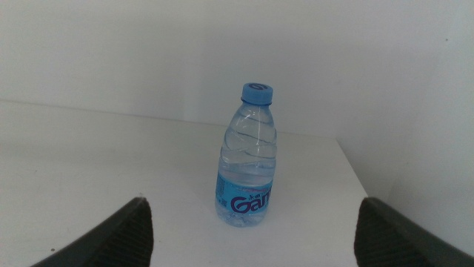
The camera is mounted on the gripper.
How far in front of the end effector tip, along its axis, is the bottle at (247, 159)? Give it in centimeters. 22.3 cm.
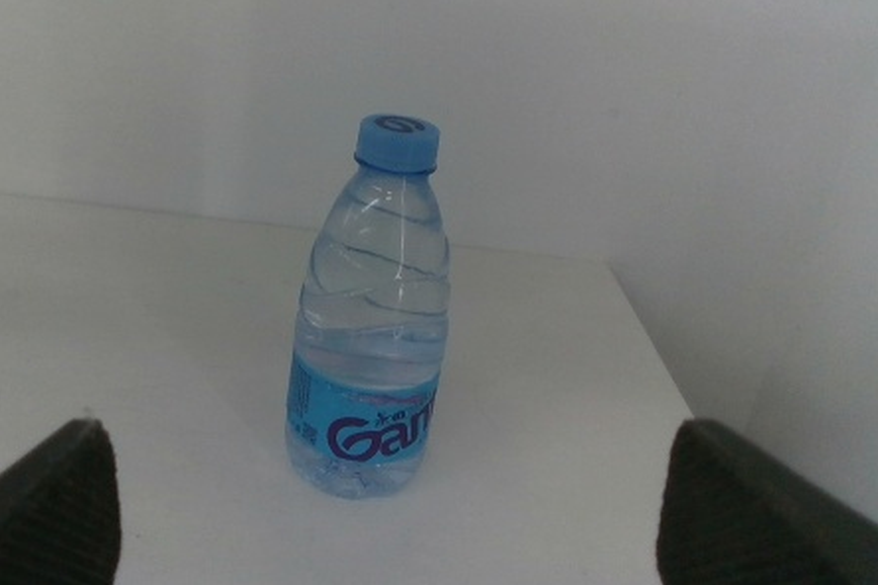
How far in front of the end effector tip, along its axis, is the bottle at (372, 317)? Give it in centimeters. 22.3 cm.
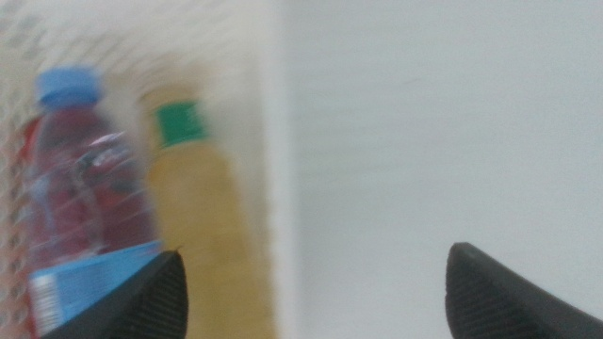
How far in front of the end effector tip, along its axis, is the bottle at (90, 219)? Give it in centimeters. 9.4 cm.
